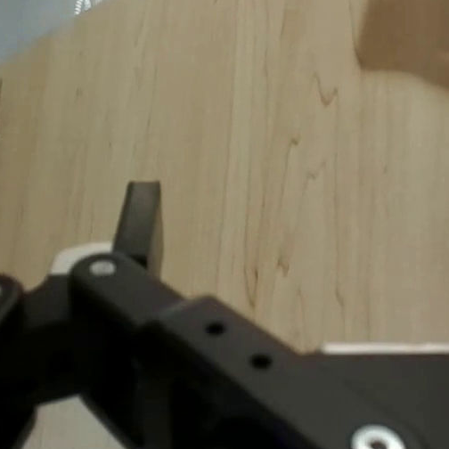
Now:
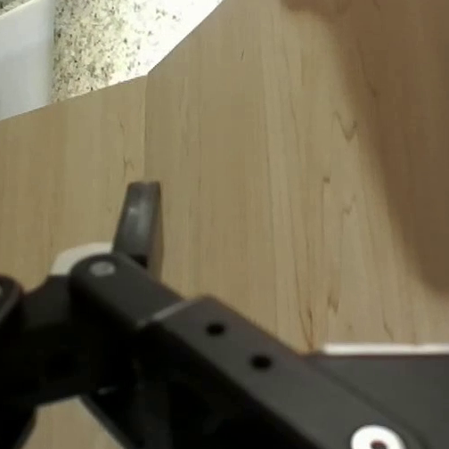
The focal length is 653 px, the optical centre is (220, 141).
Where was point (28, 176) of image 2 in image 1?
[24, 103]
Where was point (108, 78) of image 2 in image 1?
hidden
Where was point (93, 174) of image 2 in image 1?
[59, 103]
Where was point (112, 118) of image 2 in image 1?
[76, 46]
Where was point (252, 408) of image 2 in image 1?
on the gripper
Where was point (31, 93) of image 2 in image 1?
hidden
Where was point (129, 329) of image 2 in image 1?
on the gripper
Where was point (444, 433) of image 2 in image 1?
on the gripper
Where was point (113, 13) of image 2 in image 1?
out of view
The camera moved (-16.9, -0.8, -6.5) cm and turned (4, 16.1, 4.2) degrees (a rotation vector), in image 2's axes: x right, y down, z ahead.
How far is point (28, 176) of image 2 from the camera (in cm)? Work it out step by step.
In image 1: (24, 103)
Lens distortion: small
With the camera's turn undone = (24, 103) rotated by (-4, -16.1, -4.2) degrees = (-201, 171)
Parallax in x = -201 - 28 = -229 px
Pixels from centre = -201 - 220 = -421 px
Depth = (focal length * move right - pixels from centre * move ahead) / parallax = (653 * (-16.9) - (-421) * (-6.5)) / (-229) = (-11035.7 - 2736.5) / (-229) = -13772.2 / (-229) = 60.1 cm
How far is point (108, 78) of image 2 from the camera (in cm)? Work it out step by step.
In image 1: hidden, so can't triangulate
Depth by eye ~ 101.8 cm
